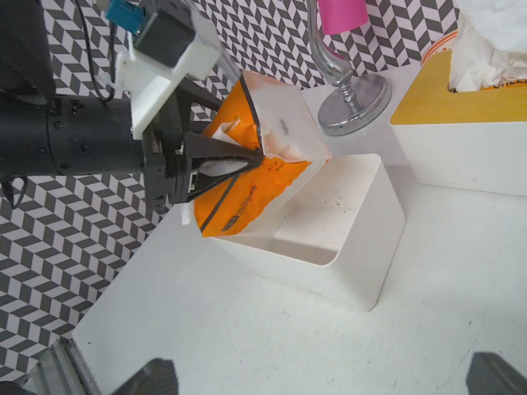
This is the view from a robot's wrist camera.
For alignment with the orange tissue pack at pixel (249,197), the direction of travel is left.
For the fingertips to be even with the orange tissue pack at pixel (249,197), the arm must advance twenty-one centimetres.
